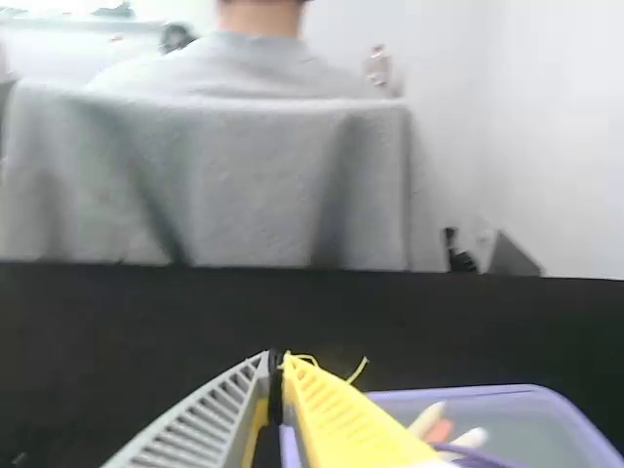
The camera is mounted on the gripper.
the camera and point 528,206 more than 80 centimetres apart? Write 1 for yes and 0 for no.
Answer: 1
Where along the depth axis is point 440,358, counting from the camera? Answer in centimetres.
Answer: 39.3 centimetres
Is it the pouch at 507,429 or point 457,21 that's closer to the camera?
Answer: The pouch at 507,429
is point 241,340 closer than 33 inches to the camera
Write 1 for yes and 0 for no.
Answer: 1
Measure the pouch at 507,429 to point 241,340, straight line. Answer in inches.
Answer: 8.9 inches
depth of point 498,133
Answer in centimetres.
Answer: 167.8 centimetres
